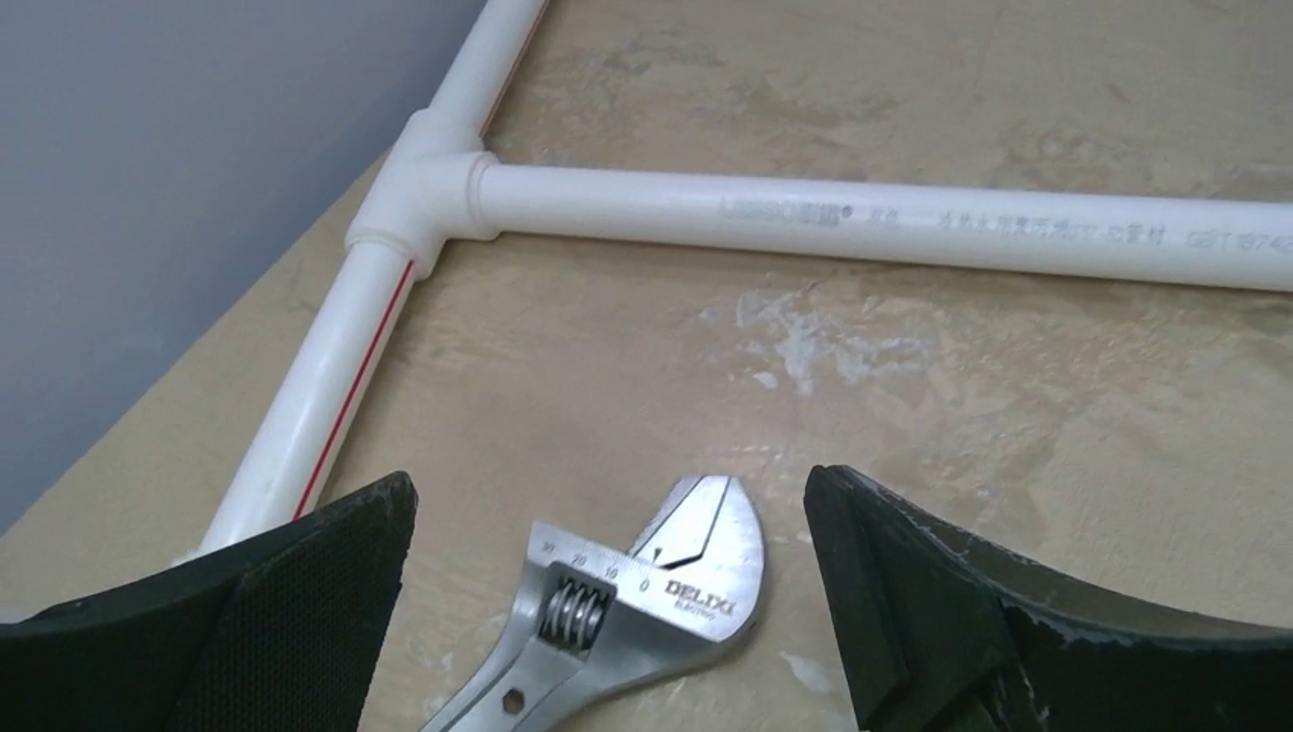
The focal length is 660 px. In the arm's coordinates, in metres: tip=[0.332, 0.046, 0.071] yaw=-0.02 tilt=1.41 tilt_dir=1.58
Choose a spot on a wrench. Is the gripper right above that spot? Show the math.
Wrench: at (625, 618)
Where the gripper would land: (655, 537)
Offset right in the picture ≈ -0.009 m
Offset up in the picture ≈ -0.020 m
Picture right, in the arm's axes = (cos(yaw), sin(yaw)) = (cos(-0.02), sin(-0.02)) = (1.000, -0.020)
Picture up, in the arm's axes = (-sin(yaw), cos(yaw)) = (0.020, 1.000)
Move = offset right × picture right + offset up × picture up = -0.009 × (1.000, -0.020) + (-0.020) × (0.020, 1.000) = (-0.009, -0.020) m
New position = tip + move = (0.332, 0.046) + (-0.009, -0.020) = (0.323, 0.026) m
Distance to move = √((-0.009)² + (-0.020)²) = 0.022 m
Lined up (within 0.02 m)? 0.022 ≥ 0.02, so no
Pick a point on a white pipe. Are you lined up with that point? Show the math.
White pipe: at (1156, 240)
Where the gripper would land: (655, 537)
Offset right in the picture ≈ 0.151 m
Offset up in the picture ≈ 0.076 m
Picture right, in the arm's axes = (cos(yaw), sin(yaw)) = (cos(-0.02), sin(-0.02)) = (1.000, -0.020)
Picture up, in the arm's axes = (-sin(yaw), cos(yaw)) = (0.020, 1.000)
Move = offset right × picture right + offset up × picture up = 0.151 × (1.000, -0.020) + 0.076 × (0.020, 1.000) = (0.153, 0.073) m
New position = tip + move = (0.332, 0.046) + (0.153, 0.073) = (0.485, 0.119) m
Distance to move = √(0.153² + 0.073²) = 0.170 m
Lined up (within 0.02 m)? 0.170 ≥ 0.02, so no
